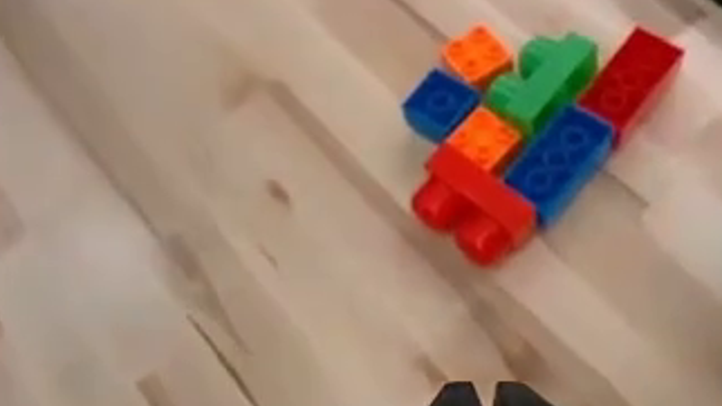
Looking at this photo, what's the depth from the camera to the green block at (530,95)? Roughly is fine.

16in

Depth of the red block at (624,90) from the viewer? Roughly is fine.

16in

